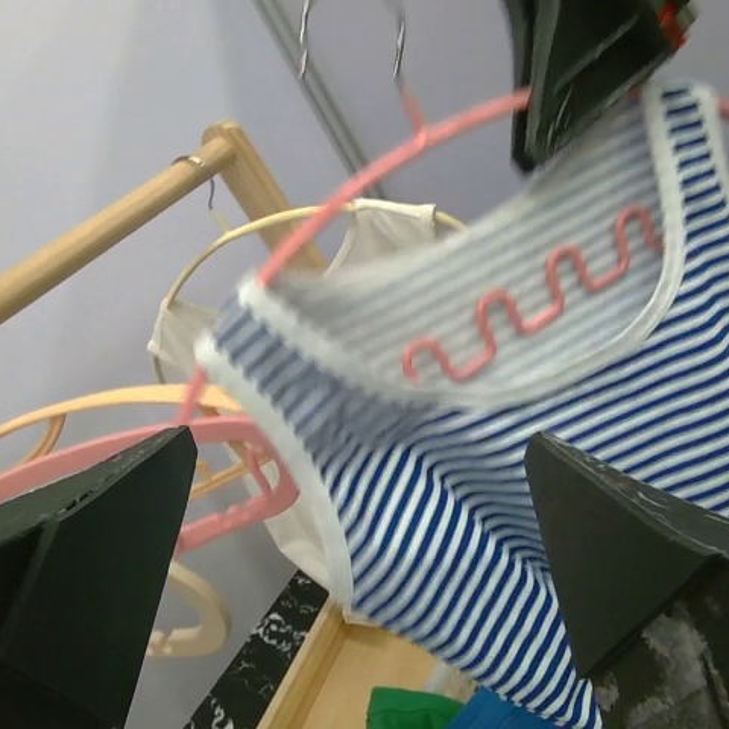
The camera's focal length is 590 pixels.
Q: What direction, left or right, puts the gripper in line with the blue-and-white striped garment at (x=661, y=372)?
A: Right
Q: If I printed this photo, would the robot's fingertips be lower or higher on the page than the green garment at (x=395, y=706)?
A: Higher
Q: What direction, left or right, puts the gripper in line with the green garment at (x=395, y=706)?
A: Right
